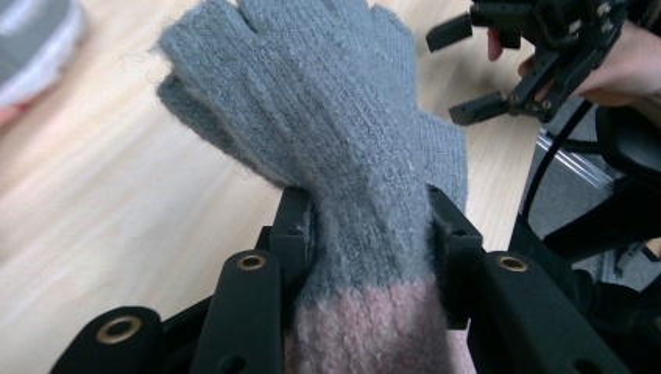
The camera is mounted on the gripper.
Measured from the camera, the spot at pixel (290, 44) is 0.086 meters away.
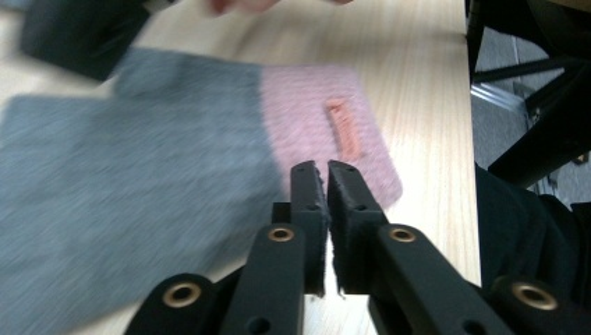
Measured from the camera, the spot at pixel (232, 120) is 0.137 meters away.
